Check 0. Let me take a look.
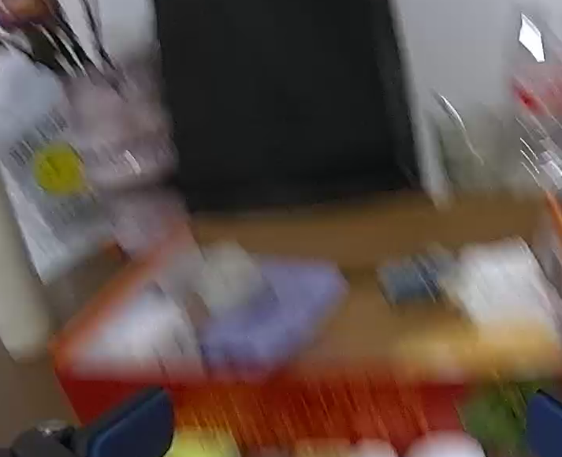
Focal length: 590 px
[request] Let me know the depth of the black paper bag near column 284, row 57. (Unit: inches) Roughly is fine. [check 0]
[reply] Around 22 inches.
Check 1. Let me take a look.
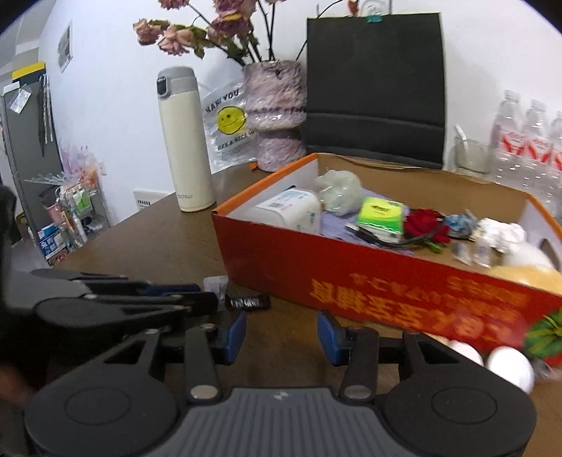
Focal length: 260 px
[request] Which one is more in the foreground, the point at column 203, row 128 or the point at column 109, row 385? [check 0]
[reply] The point at column 109, row 385.
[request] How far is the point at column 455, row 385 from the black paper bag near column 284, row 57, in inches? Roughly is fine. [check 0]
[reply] Around 16 inches.
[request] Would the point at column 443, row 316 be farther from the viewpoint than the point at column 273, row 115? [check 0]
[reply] Nope.
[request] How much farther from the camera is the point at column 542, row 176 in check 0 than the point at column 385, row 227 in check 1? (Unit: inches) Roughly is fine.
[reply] 13 inches.
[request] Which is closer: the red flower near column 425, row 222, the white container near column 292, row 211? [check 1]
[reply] The white container.
